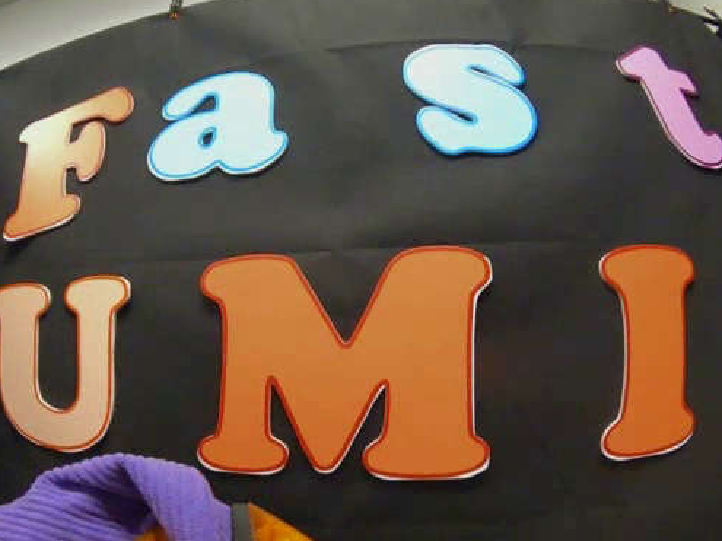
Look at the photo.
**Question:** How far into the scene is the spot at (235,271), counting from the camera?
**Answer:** about 61.8 centimeters

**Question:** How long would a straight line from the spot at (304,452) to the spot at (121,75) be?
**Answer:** about 88.5 centimeters

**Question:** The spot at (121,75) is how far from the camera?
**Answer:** about 81.5 centimeters

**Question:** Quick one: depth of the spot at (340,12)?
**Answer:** about 77.6 centimeters

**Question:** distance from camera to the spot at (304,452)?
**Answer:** about 54.1 centimeters

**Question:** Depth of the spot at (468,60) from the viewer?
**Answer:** about 68.9 centimeters

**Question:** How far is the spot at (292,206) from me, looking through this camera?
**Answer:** about 64.0 centimeters

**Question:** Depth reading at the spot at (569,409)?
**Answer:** about 51.4 centimeters

